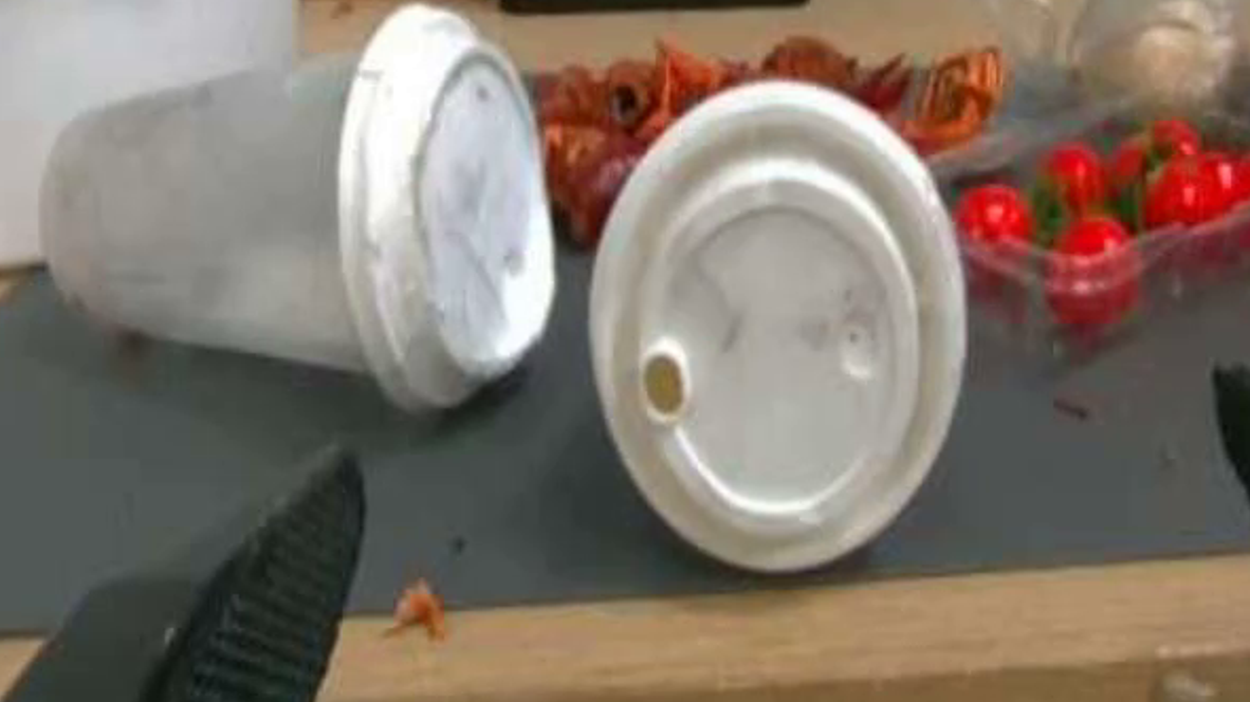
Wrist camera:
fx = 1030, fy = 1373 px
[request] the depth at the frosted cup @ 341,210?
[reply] 0.266 m
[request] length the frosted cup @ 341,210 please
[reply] 0.152 m
